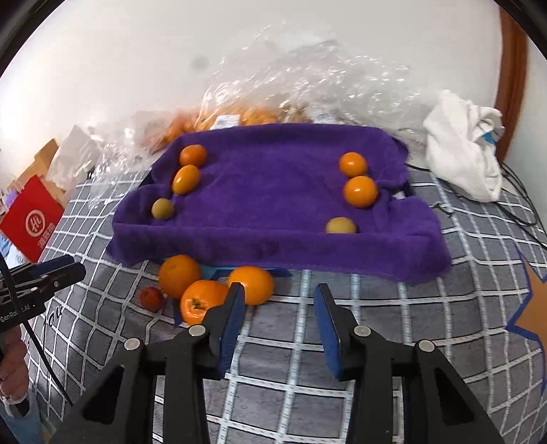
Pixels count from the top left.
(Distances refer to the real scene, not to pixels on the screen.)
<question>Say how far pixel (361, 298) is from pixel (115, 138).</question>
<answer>50.7 cm</answer>
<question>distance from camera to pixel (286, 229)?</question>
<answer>21.3 cm</answer>
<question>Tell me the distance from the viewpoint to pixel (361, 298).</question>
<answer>16.1 cm</answer>
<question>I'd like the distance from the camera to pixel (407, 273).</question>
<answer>15.7 cm</answer>
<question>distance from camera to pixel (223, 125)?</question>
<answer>37.5 cm</answer>
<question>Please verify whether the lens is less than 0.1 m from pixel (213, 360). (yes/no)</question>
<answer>yes</answer>
